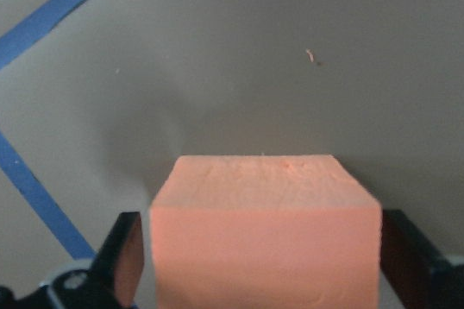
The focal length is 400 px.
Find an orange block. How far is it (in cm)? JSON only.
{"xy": [265, 241], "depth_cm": 10.7}
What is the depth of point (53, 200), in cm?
17.1
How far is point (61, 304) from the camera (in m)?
0.096
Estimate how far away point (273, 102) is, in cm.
16.3
